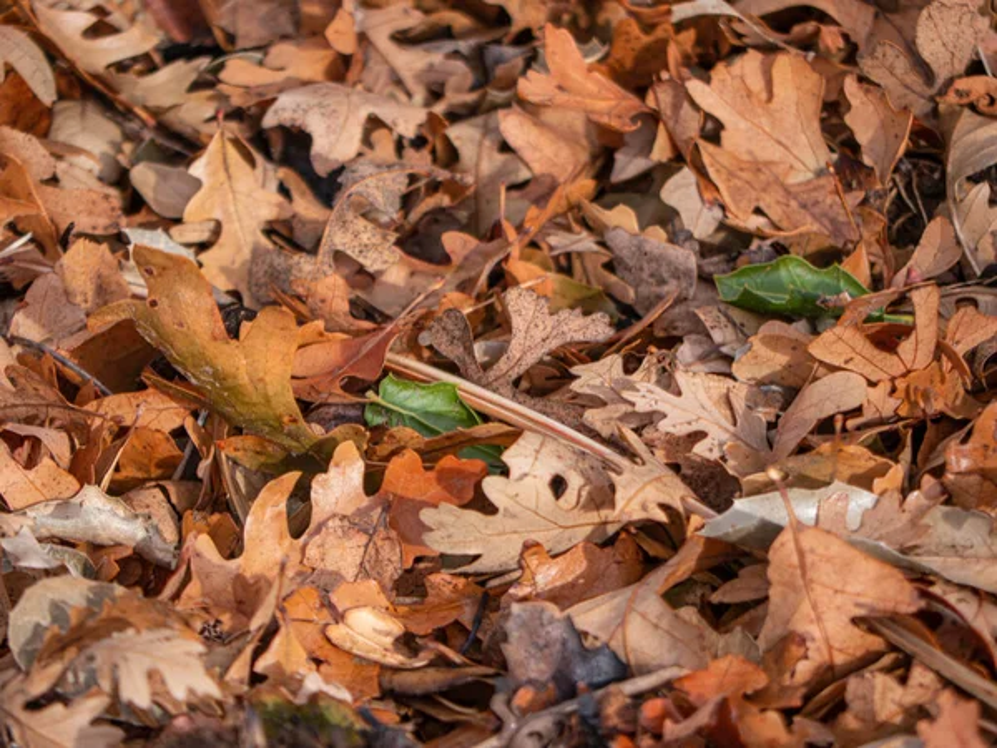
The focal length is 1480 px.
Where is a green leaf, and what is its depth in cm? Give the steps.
Position in the image: (788, 288)
Opposite edges: (717, 286), (868, 290)
Apparent span = sqrt((868 - 717)**2 + (290 - 286)**2) = 151 px
Real span ~ 6.3 cm
Distance = focal length * real span / apparent span = 1480 * 6.3 / 151 = 61.7 cm
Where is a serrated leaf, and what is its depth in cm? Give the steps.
Position in the image: (213, 353)
Opposite edges: (135, 261), (316, 439)
Apparent span = sqrt((316 - 135)**2 + (439 - 261)**2) = 254 px
Real span ~ 10.0 cm
Distance = focal length * real span / apparent span = 1480 * 10.0 / 254 = 58.3 cm
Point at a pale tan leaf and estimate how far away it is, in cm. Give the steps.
Position in the image: (527, 507)
Opposite edges: (429, 546), (607, 476)
Apparent span = sqrt((607 - 429)**2 + (546 - 476)**2) = 191 px
Real span ~ 7.2 cm
Distance = focal length * real span / apparent span = 1480 * 7.2 / 191 = 55.8 cm
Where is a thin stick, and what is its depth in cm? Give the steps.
Position in the image: (505, 409)
Opposite edges: (387, 356), (630, 466)
Apparent span = sqrt((630 - 387)**2 + (466 - 356)**2) = 267 px
Real span ~ 10.8 cm
Distance = focal length * real span / apparent span = 1480 * 10.8 / 267 = 59.9 cm
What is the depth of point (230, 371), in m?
0.586
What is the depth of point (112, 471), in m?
0.592
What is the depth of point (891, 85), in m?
0.676
